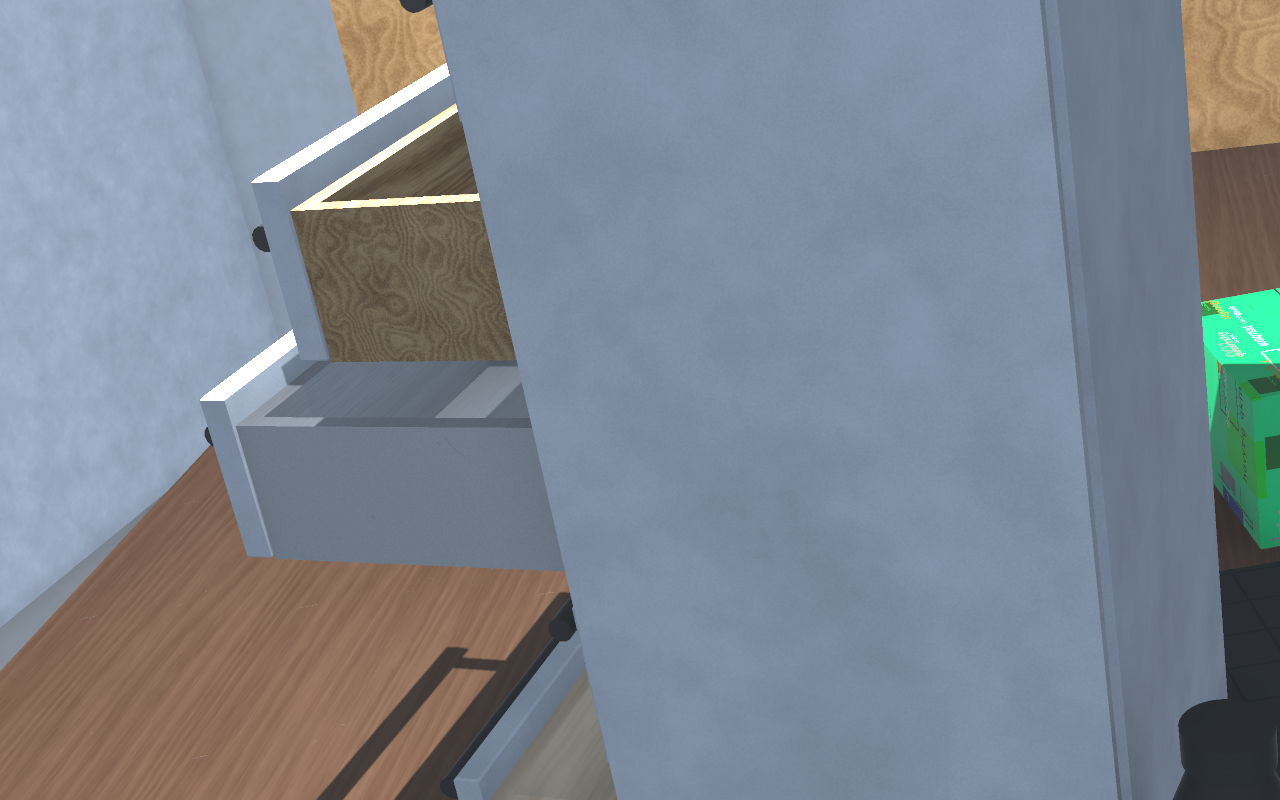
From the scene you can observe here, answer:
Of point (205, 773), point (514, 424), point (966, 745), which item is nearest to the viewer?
point (966, 745)

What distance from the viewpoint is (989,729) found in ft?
2.041

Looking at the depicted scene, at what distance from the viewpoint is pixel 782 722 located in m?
0.655

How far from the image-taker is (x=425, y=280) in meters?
0.655

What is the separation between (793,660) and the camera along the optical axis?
0.641m

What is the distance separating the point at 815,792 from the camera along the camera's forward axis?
66.4cm

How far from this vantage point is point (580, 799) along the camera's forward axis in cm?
82.1

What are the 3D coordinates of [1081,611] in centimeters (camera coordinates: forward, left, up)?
(58.8, -14.2, -6.8)

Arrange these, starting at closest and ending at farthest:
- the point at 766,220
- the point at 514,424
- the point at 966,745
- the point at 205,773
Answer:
the point at 766,220 < the point at 966,745 < the point at 514,424 < the point at 205,773

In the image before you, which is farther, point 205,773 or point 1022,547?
point 205,773

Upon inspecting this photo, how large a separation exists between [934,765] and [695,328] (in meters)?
0.178

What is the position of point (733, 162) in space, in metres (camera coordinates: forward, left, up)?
(0.565, -0.029, 0.074)

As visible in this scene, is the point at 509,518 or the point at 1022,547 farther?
the point at 509,518

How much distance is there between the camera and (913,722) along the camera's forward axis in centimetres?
63.3

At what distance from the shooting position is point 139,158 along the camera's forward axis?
3665 millimetres

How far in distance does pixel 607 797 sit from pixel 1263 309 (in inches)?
18.73

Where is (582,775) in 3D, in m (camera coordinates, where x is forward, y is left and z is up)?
(0.823, 0.026, -0.169)

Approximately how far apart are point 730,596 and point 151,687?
1.742ft

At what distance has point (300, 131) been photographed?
150.60 inches

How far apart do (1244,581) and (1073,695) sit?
379mm

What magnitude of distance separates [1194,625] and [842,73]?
1.087ft

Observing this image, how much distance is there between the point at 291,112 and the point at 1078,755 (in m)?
3.395
